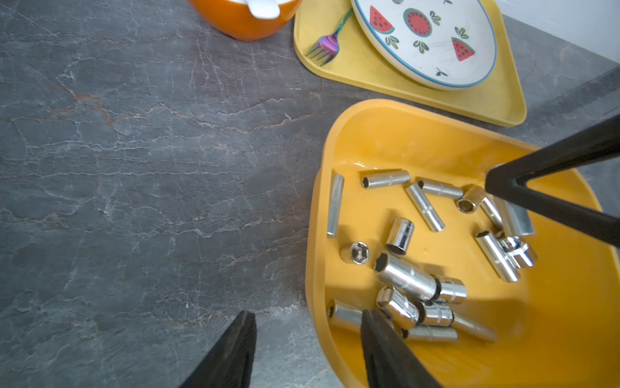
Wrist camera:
> Quick check: fingertips to the watermelon plate at pixel <426, 39>, along the approach axis, how far?
a. 12.6 cm b. 25.5 cm c. 6.2 cm
b. 25.5 cm
> the depth at the fork at pixel <327, 46>?
a. 33.2 cm b. 22.2 cm
b. 22.2 cm
> Relative to the TCP, is the watermelon plate at pixel <426, 39> off to the right?
a. Yes b. No
a. Yes
> The fork at pixel <327, 46>, relative to the gripper: left side or right side?
a. left b. right
b. right
